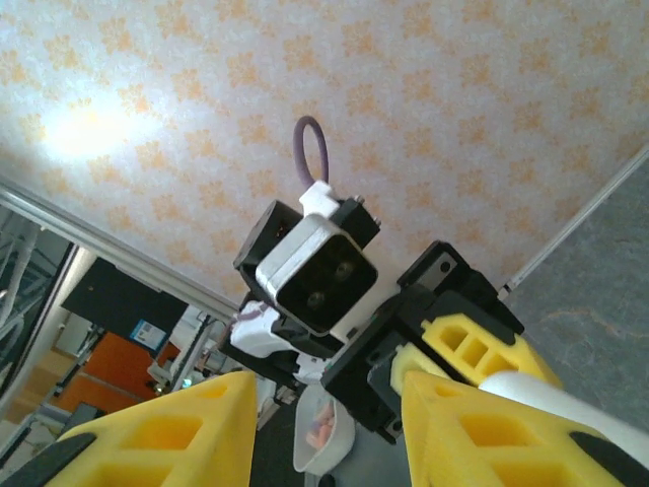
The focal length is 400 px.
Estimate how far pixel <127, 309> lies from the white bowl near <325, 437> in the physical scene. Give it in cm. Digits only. 54
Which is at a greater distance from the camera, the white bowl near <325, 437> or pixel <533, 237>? white bowl near <325, 437>
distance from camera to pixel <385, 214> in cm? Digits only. 74
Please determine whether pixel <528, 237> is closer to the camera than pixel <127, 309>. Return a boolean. True
